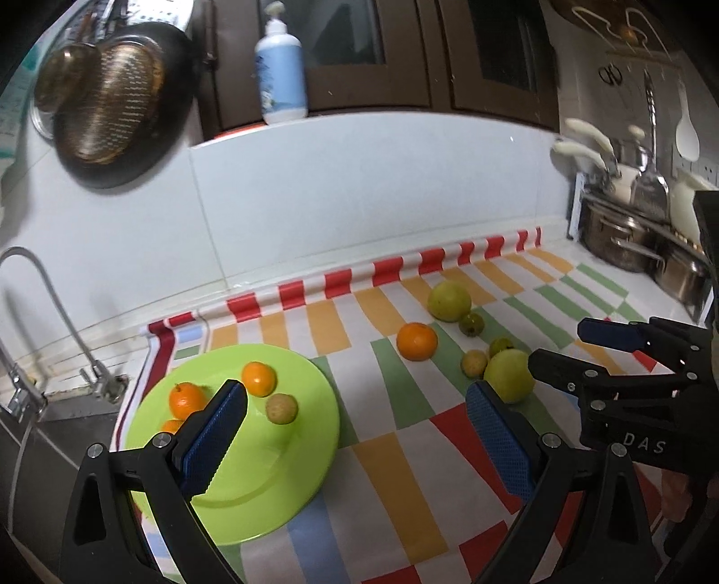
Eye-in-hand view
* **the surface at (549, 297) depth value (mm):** 336
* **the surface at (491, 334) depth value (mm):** 294
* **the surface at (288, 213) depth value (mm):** 338
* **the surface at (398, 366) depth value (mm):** 274
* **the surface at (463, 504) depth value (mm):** 148
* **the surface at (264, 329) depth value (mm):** 349
